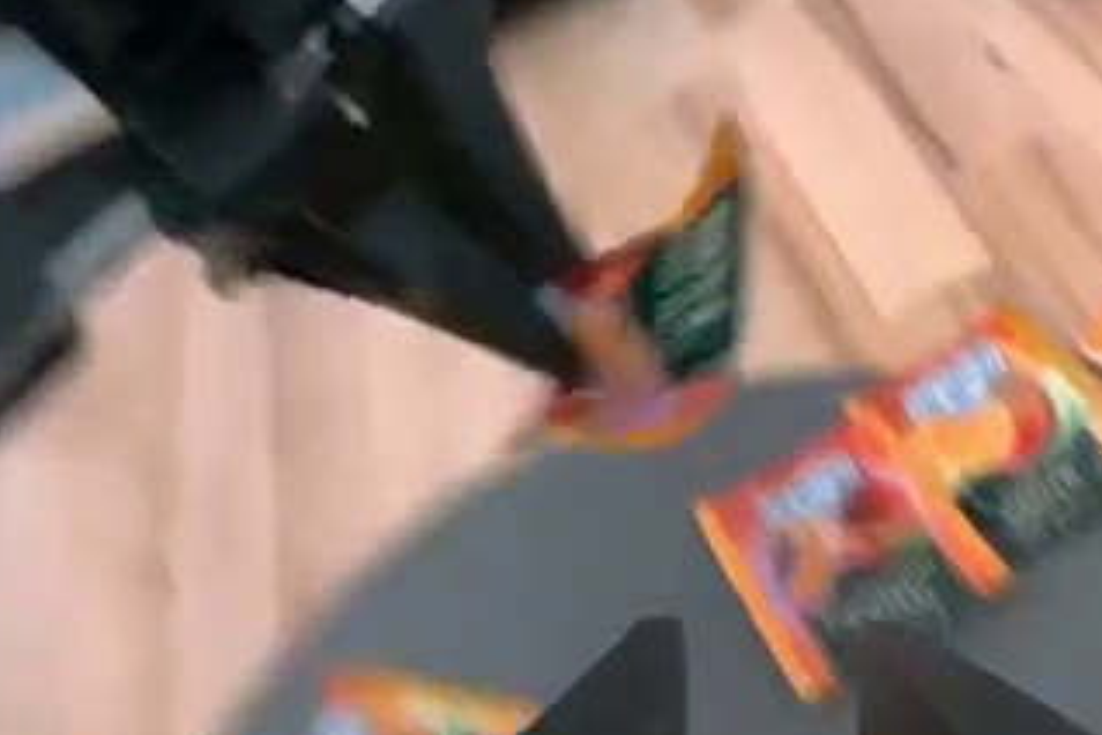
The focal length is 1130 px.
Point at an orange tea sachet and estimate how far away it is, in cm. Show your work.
Pixel: (826, 535)
Edge pixels: (747, 608), (933, 506)
Size in pixels = √((933 − 747)² + (608 − 506)²) = 212 px
Actual size ≈ 6.0 cm
Distance = focal length × actual size / size in pixels = 1130 × 6.0 / 212 = 32.0 cm
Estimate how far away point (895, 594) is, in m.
0.311
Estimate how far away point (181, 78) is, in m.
0.192
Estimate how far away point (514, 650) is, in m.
0.347
